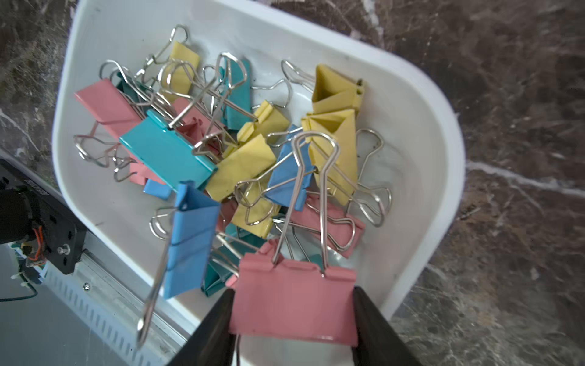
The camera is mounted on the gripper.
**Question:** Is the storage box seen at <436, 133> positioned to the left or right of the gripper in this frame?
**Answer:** I'm going with right.

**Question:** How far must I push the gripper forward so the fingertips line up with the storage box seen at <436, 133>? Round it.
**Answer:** Around 2 cm forward.

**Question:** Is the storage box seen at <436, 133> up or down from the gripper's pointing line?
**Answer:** It's up.

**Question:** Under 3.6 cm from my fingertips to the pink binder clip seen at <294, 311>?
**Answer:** Yes.

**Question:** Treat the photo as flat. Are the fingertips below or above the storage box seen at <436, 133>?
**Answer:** The fingertips appear below the storage box seen at <436, 133> in the photo.

